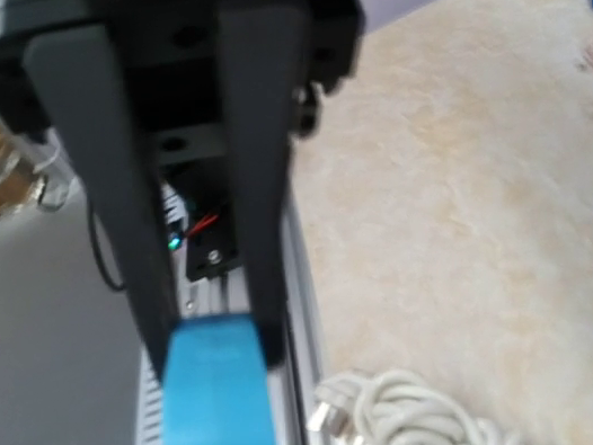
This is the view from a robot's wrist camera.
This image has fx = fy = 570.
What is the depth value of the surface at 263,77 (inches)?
Roughly 5 inches.
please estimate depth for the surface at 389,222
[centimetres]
45 centimetres or so.
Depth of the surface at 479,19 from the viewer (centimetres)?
I'd estimate 56 centimetres.
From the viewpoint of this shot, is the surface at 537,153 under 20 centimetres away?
nope
